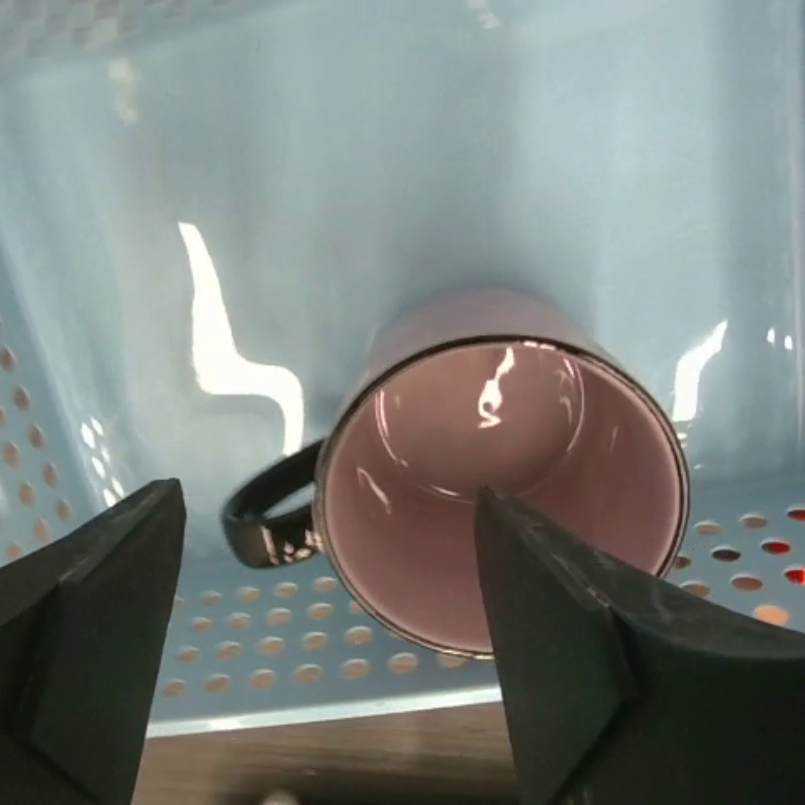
<question>aligned with the light blue basket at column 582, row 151 within 30 mm?</question>
<answer>nope</answer>
<question>I need to line up with the mauve mug. How far sideways?</question>
<answer>right by 57 mm</answer>
<question>Project the fingertip-to-light blue basket vector onto the approach axis: how long is it?</question>
<answer>about 125 mm</answer>
<question>Along the gripper's pointing direction, how far is the fingertip plane from the mauve mug?</question>
<answer>about 80 mm</answer>
